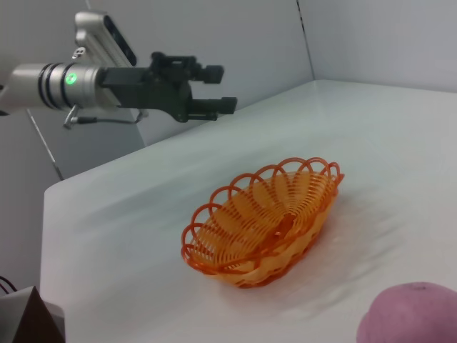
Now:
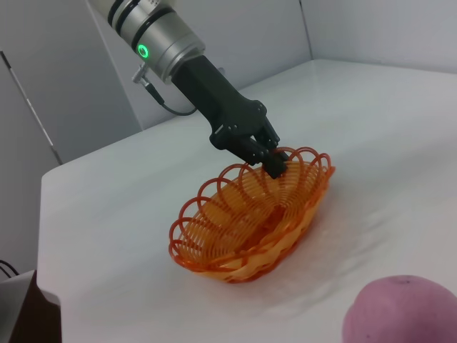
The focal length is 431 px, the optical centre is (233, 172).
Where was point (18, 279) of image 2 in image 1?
[17, 295]
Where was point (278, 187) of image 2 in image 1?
[288, 196]
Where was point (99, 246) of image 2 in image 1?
[105, 255]
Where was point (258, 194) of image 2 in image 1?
[267, 203]
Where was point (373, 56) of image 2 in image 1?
[375, 75]
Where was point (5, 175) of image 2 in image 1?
[6, 191]
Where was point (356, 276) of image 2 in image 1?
[370, 280]
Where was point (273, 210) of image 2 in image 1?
[282, 218]
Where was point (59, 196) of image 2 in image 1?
[63, 208]
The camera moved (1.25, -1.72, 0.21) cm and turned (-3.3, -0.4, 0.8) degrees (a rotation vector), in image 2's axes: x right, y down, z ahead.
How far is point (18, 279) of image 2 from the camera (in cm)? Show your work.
In image 1: (17, 295)
Lens distortion: small
With the camera's turn undone = (17, 295) rotated by (3.3, 0.4, -0.8) degrees = (25, 271)
Shift in y = 271 - 279 = -8 px, too small to triangulate
Depth by eye ~ 91.3 cm
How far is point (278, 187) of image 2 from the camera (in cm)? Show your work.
In image 1: (288, 196)
Lens distortion: small
With the camera's turn undone = (288, 196) rotated by (3.3, 0.4, -0.8) degrees = (291, 170)
Shift in y = 170 - 187 = -17 px
Pixels from centre = 170 - 172 = -2 px
Depth = (focal length * move down - pixels from centre * move ahead) / shift = (431 * (-1.72) - (-2) * 0.21) / (-17) = (-741.32 - (-0.42)) / (-17) = -740.9 / (-17) = 43.6 cm
